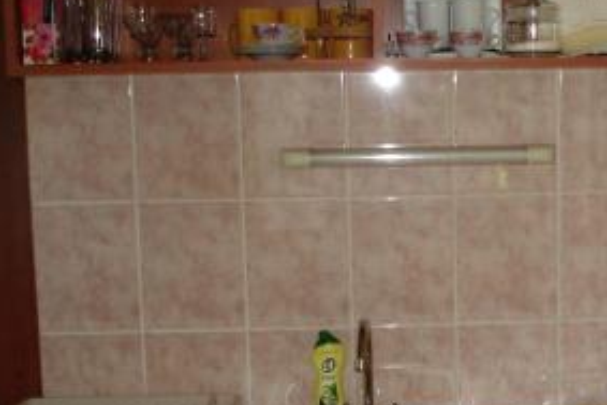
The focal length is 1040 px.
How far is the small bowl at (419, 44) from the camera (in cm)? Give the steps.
Opposite edges: (395, 38), (438, 40)
Real span ~ 8.1 cm
Apparent span = sqrt((438 - 395)**2 + (40 - 38)**2) = 43 px
Distance from the camera = focal length * real span / apparent span = 1040 * 8.1 / 43 = 195.9 cm
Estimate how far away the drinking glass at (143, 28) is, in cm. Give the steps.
Opposite edges: (134, 1), (149, 62)
Real span ~ 12.0 cm
Apparent span = sqrt((149 - 134)**2 + (62 - 1)**2) = 63 px
Distance from the camera = focal length * real span / apparent span = 1040 * 12.0 / 63 = 198.1 cm
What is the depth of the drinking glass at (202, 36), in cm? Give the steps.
Opposite edges: (203, 6), (204, 60)
Real span ~ 10.6 cm
Apparent span = sqrt((204 - 203)**2 + (60 - 6)**2) = 54 px
Distance from the camera = focal length * real span / apparent span = 1040 * 10.6 / 54 = 204.1 cm
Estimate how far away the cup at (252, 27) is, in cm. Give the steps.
Opposite edges: (274, 8), (235, 48)
Real span ~ 10.9 cm
Apparent span = sqrt((274 - 235)**2 + (48 - 8)**2) = 56 px
Distance from the camera = focal length * real span / apparent span = 1040 * 10.9 / 56 = 202.4 cm
